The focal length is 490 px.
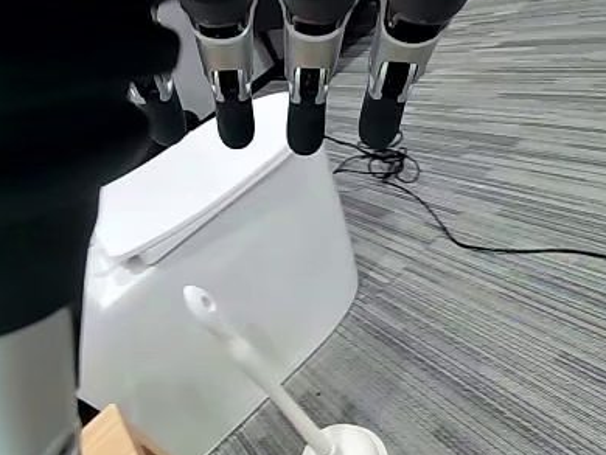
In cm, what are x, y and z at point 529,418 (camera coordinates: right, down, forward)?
(29.7, 25.3, 65.9)

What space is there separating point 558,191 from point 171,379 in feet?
2.511

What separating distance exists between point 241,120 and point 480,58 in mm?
1427

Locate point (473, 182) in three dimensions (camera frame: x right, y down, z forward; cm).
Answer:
(35.6, -9.5, 106.2)

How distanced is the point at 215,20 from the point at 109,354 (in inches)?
24.44

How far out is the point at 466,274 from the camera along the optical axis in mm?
888

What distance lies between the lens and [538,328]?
752mm

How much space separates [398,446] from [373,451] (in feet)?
0.119

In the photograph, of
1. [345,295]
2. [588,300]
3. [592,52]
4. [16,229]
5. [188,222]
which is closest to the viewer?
[16,229]

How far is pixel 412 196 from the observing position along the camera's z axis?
1118mm

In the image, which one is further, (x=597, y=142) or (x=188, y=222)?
(x=597, y=142)

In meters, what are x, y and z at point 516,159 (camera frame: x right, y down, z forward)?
(0.441, -0.142, 1.055)

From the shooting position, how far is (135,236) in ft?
2.084

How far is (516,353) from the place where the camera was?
737 millimetres

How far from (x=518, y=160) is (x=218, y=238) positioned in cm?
68.5

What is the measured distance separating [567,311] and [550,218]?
21.1 cm

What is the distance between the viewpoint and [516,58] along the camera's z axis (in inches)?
52.73

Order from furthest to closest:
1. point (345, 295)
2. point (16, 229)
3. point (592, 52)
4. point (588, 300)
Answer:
point (592, 52), point (345, 295), point (588, 300), point (16, 229)

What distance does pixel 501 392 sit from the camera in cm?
70.1

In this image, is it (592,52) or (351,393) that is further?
(592,52)

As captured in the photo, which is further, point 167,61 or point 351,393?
point 351,393

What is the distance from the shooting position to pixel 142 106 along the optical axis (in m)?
0.144

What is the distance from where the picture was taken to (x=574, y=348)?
0.706 meters
